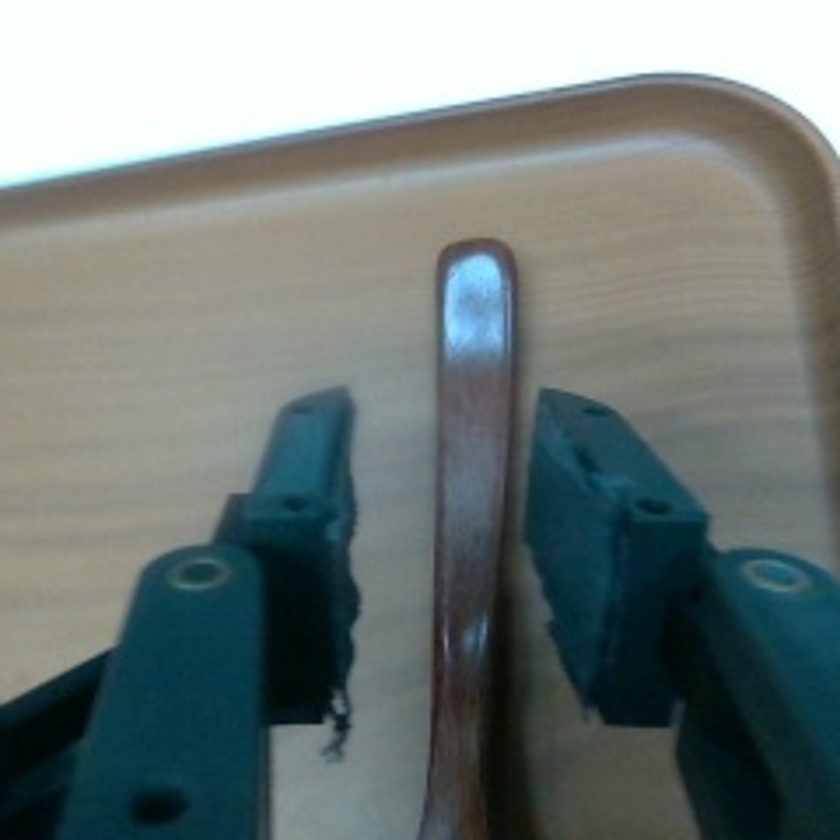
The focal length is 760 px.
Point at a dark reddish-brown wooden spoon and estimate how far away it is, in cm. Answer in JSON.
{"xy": [470, 509], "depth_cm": 13.7}
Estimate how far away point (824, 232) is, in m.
0.13
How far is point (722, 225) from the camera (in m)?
0.15
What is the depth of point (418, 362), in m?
0.15
